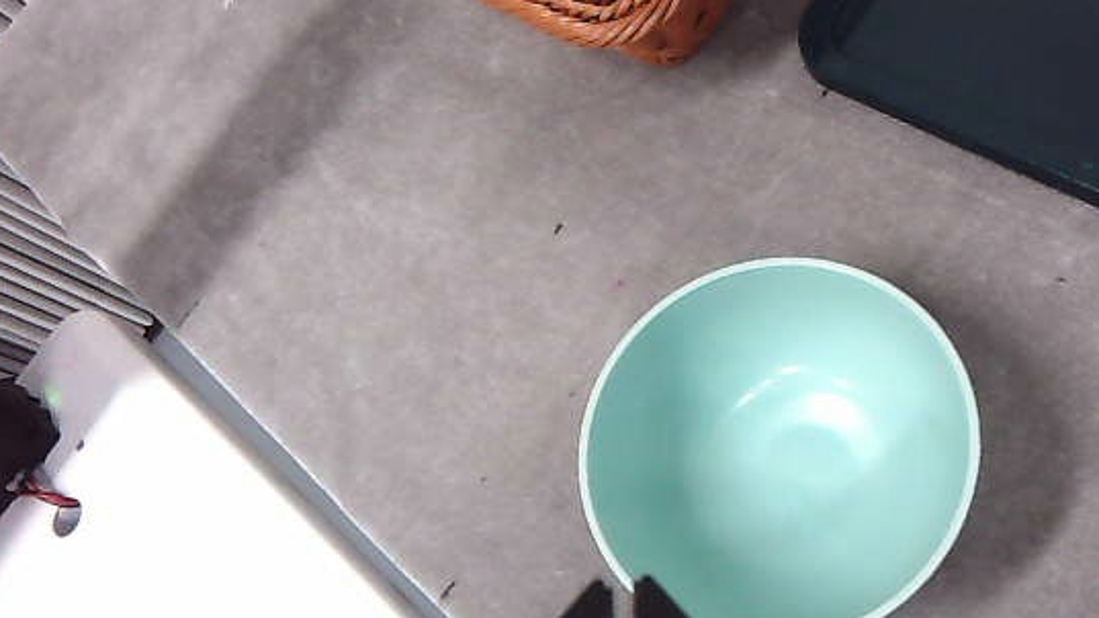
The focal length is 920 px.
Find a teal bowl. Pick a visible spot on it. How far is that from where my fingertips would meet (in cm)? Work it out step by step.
Where the fingertips would meet: at (625, 609), depth ≈ 12.3 cm
Teal bowl: at (780, 455), depth ≈ 32.6 cm
Forward = object depth - fingertip depth = 32.6 - 12.3 = 20.3 cm
Right of the fingertips ≈ 5.7 cm
Down from the fingertips ≈ -0.6 cm
Total distance = √(forward² + right² + down²) = √(20.3² + 5.7² + (-0.6)²) = 21.1 cm
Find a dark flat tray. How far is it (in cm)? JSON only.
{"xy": [1093, 43], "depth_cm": 32.5}
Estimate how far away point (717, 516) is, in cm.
32.4
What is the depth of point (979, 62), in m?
0.34
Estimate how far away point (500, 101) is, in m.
0.44
